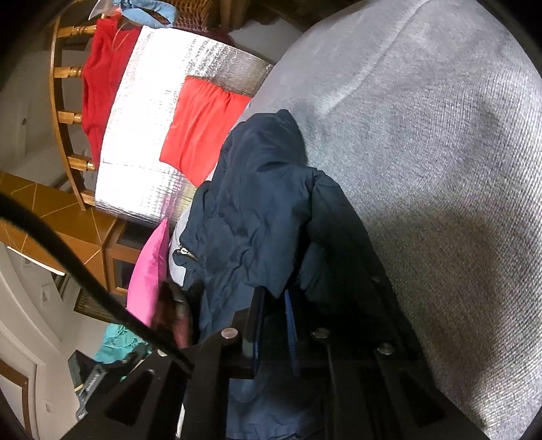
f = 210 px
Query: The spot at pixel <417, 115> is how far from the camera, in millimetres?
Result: 74 mm
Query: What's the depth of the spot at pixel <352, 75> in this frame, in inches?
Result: 5.1 in
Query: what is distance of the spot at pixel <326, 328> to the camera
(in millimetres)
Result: 77 mm
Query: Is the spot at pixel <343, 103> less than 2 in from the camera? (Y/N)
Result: N
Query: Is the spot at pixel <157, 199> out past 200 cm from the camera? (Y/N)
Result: N
